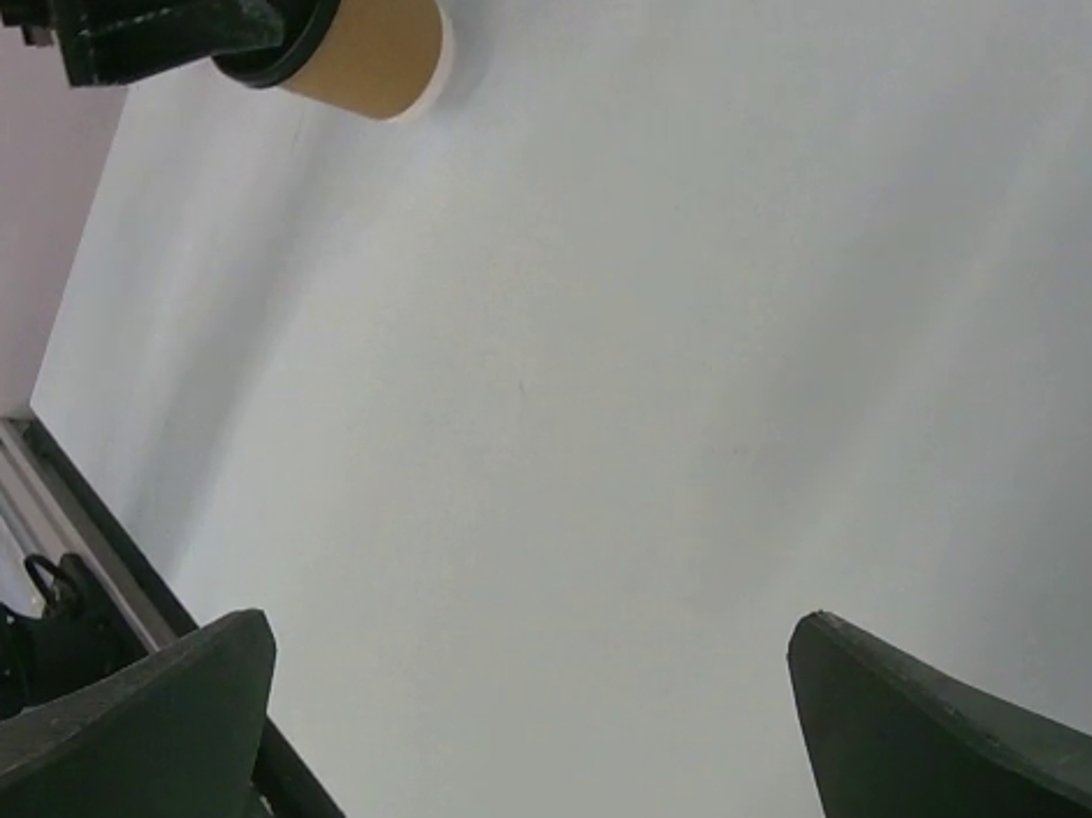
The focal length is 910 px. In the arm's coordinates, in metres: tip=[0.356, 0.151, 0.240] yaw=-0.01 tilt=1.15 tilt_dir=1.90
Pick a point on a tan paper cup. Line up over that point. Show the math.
Tan paper cup: pixel (383, 56)
Spot straight below the gripper: (911, 644)
Offset right in the image ≈ -0.197 m
Offset up in the image ≈ 0.274 m
Image right, in the arm's axes = (cos(yaw), sin(yaw)) = (cos(-0.01), sin(-0.01)) = (1.000, -0.010)
Image up, in the arm's axes = (-sin(yaw), cos(yaw)) = (0.010, 1.000)
Move = offset right * image right + offset up * image up = -0.197 * (1.000, -0.010) + 0.274 * (0.010, 1.000) = (-0.194, 0.276) m
Target = tip + move = (0.356, 0.151) + (-0.194, 0.276) = (0.162, 0.427) m
Distance to move = sqrt((-0.194)^2 + 0.276^2) = 0.337 m
Already lined up (within 0.02 m)? 0.337 >= 0.02, so no
